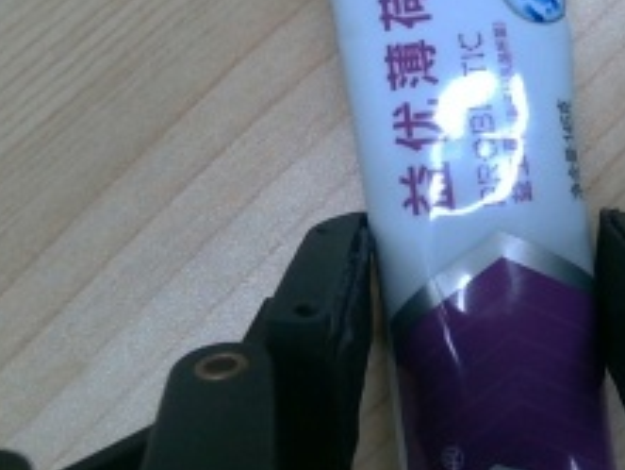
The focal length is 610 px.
Tell me how far into the scene the point at (504, 400) sits, measured from the camera. I need it in cm.
=> 8.6 cm
Please tell me the depth of the point at (567, 120) as seen from the camera. I need it in cm.
=> 9.2 cm
Depth of the point at (411, 128) from the viewer in cm?
=> 9.5 cm
Quick check: how far is the point at (504, 400) from the point at (199, 168) in cm?
=> 6.9 cm
What's the depth of the point at (535, 327) in this frame in cm?
=> 8.2 cm
depth from camera for the point at (448, 358)
I need it in cm.
=> 8.6 cm
depth of the point at (199, 168)
I need it in cm.
=> 11.9 cm
